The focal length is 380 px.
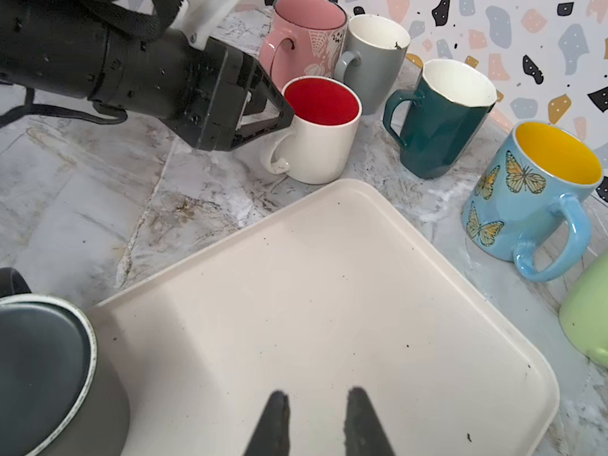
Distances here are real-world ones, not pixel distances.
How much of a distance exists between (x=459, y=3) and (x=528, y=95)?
0.566 ft

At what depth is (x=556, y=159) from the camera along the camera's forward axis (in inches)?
14.53

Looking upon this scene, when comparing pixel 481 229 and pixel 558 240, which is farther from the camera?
pixel 558 240

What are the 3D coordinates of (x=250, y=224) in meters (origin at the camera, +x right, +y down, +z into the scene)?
(-0.052, -0.005, 0.382)

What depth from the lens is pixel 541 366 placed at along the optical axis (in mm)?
332

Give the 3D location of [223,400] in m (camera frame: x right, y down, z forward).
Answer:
(-0.056, 0.113, 0.286)

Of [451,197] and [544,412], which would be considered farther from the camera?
[451,197]

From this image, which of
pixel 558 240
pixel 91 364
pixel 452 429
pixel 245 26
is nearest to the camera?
pixel 91 364

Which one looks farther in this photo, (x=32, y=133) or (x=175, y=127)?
(x=32, y=133)

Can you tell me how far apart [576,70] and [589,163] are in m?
0.221

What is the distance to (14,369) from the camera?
0.630ft

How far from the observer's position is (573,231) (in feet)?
1.019

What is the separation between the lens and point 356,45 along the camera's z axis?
0.439m

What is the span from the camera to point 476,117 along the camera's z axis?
377 mm

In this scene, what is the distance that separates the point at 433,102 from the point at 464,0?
295mm

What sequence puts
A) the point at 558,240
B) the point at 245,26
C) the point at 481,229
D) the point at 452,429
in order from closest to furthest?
the point at 452,429
the point at 481,229
the point at 558,240
the point at 245,26

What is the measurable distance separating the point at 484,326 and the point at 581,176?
162 mm

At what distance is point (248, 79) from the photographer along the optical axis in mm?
255

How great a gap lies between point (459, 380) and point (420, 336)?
43 millimetres

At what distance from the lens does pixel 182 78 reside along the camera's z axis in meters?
0.241

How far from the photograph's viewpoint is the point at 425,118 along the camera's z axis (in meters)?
0.397

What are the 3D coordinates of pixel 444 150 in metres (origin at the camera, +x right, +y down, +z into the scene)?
(0.156, -0.082, 0.413)

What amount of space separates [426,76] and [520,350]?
27.6 centimetres
